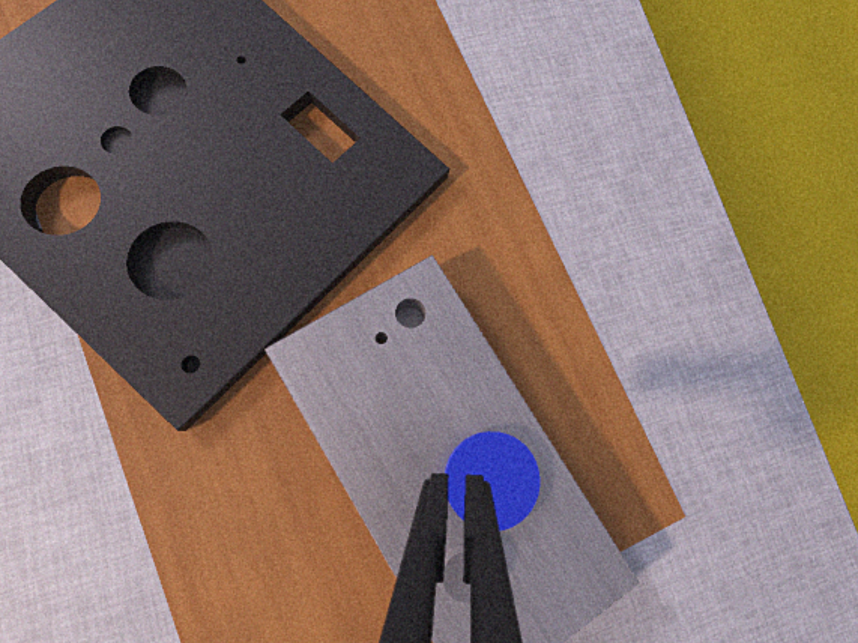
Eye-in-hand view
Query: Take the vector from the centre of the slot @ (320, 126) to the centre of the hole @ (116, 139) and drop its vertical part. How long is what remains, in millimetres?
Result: 100
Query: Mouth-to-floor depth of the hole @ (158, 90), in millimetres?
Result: 8
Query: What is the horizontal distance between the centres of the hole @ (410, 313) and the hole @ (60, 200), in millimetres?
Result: 179
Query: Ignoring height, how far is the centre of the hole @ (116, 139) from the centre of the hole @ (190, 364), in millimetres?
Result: 122
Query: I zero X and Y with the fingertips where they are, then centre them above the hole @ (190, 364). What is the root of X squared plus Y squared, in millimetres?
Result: 127
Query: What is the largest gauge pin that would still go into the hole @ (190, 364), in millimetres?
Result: 9
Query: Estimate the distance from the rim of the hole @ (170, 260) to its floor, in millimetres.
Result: 8
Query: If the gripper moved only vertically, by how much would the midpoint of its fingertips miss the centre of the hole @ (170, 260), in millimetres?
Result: 166
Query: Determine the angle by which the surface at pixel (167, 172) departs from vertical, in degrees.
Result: 90
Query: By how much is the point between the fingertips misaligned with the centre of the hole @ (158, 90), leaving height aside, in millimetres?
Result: 242
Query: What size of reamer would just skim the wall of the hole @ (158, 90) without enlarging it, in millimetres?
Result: 28
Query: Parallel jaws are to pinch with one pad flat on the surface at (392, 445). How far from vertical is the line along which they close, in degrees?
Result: 0
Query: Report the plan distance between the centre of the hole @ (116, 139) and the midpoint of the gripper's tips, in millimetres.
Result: 231
